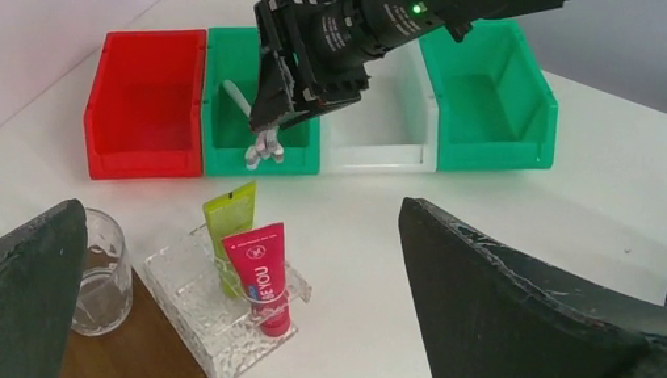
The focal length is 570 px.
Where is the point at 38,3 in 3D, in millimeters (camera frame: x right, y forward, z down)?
(-340, 596, -214)

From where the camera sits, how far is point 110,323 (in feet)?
1.529

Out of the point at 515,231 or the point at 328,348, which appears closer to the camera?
the point at 328,348

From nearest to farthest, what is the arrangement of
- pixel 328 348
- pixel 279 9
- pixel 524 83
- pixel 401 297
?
pixel 279 9
pixel 328 348
pixel 401 297
pixel 524 83

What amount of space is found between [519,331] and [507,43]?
64.7 centimetres

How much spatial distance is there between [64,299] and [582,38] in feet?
2.545

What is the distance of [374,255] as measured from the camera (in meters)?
0.573

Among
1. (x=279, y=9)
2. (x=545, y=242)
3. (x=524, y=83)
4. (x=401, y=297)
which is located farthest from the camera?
(x=524, y=83)

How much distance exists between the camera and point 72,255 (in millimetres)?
129

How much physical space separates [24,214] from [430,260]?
55.5 centimetres

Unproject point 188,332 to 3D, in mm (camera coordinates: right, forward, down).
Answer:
(-123, 474, 121)

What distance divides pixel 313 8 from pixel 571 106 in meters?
0.402

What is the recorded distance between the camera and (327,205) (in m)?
0.603

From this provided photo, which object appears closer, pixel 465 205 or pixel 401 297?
pixel 401 297

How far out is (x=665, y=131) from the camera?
70.2 centimetres

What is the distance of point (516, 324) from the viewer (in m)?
0.092

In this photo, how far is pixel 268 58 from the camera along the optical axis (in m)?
0.473

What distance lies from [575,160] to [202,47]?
43.6 centimetres

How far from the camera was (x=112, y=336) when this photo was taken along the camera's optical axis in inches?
18.61

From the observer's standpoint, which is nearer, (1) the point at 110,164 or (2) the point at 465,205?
(1) the point at 110,164

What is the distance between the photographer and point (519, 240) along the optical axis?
23.53 inches

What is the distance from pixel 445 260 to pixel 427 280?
13 mm

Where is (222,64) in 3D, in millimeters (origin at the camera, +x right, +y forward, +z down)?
(-134, 661, -150)
